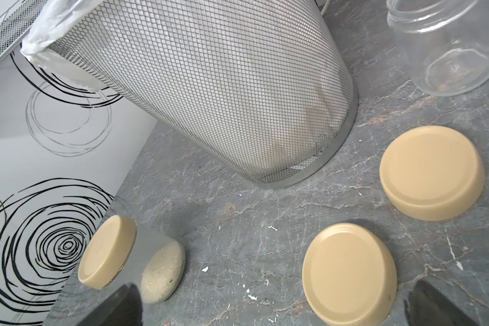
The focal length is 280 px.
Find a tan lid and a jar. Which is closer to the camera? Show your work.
Tan lid: pixel (348, 261), depth ≈ 24.5 cm
Jar: pixel (441, 4), depth ≈ 22.2 cm
Depths: 22.2 < 24.5
Closer: jar
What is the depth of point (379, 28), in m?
0.427
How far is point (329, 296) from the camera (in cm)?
24.0
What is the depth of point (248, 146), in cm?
30.9
